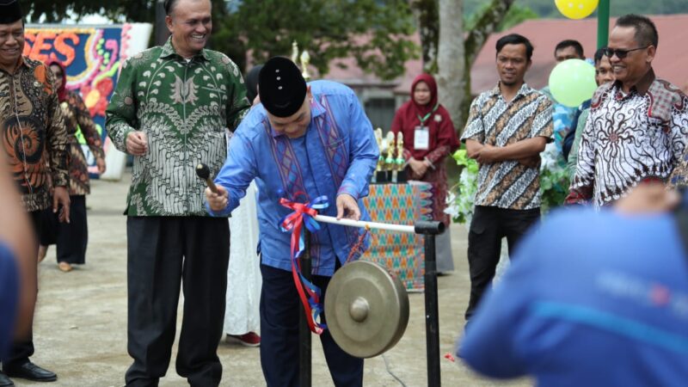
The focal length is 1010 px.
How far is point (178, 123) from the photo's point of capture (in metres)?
5.12

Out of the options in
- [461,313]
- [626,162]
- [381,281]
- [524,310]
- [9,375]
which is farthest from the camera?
[461,313]

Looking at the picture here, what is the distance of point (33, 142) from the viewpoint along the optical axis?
5.56 metres

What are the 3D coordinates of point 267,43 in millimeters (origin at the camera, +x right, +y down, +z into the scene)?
(-2225, -4386, 29406)

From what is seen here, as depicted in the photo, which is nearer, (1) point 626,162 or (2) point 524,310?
(2) point 524,310

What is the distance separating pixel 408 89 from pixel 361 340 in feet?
112

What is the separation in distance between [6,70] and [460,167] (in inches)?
605

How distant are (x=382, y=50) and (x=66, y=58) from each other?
1628 cm

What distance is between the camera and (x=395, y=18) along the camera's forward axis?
103 ft

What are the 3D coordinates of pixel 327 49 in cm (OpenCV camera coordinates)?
(-51, -440, 3075)

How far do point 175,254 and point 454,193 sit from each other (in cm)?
334

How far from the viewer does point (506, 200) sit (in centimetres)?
630

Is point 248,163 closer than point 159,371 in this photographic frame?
Yes

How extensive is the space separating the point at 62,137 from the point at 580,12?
4171mm

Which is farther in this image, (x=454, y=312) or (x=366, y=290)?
(x=454, y=312)

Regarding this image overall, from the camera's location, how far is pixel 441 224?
3.83 m

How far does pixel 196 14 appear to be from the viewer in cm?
509

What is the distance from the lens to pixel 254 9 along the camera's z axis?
2956 centimetres

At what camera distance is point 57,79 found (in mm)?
9055

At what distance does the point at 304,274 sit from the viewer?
4398 mm

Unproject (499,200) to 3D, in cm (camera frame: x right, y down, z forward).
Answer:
(97, 5, 632)

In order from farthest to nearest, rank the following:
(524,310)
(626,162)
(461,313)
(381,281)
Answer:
(461,313) → (626,162) → (381,281) → (524,310)

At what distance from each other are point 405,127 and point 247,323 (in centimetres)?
336
